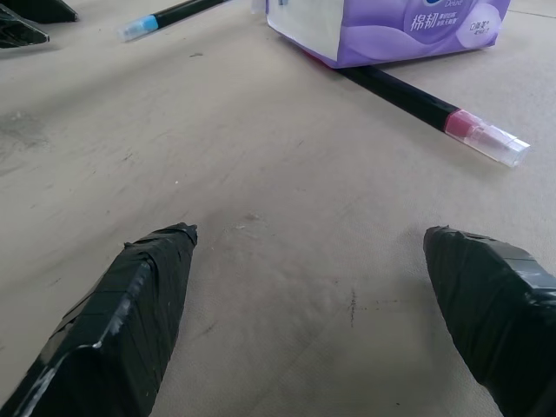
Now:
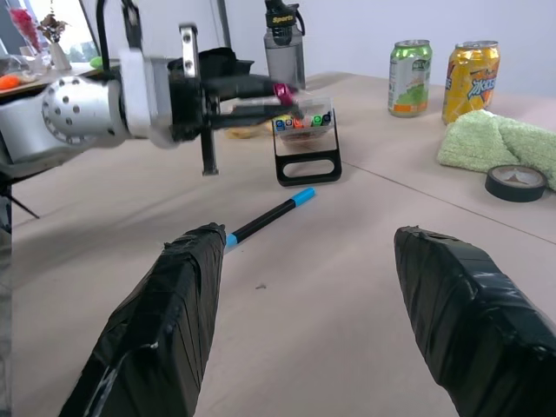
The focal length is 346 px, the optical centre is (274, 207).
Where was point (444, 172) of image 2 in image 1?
out of view
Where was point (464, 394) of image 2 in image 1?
on the gripper
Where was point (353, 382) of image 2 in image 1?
[307, 103]
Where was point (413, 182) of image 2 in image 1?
out of view
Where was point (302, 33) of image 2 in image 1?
out of view
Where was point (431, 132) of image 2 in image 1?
out of view
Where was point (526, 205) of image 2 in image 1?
out of view
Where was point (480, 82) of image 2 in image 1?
out of view
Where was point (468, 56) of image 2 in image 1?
out of view
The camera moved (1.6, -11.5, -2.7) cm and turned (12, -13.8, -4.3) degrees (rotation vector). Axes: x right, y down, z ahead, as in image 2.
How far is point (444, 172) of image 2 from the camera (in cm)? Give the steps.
Same point in image 1: out of view, so can't triangulate
Depth by eye ≈ 39.0 cm
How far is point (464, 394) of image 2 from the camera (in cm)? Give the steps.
Same point in image 1: it moves with the camera, so can't triangulate
Depth by eye ≈ 6.5 cm
